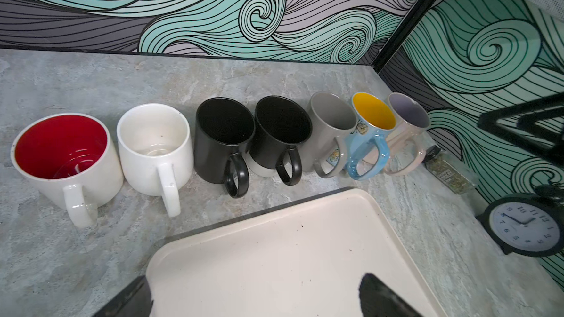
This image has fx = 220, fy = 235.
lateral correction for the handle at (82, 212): left
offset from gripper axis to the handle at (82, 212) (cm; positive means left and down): 17.1, 5.3
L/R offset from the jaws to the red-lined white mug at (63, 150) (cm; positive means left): 23.1
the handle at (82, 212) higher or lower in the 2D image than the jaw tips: higher
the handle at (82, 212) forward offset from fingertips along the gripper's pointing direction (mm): 114
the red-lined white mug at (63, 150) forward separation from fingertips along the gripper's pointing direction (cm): 18.4
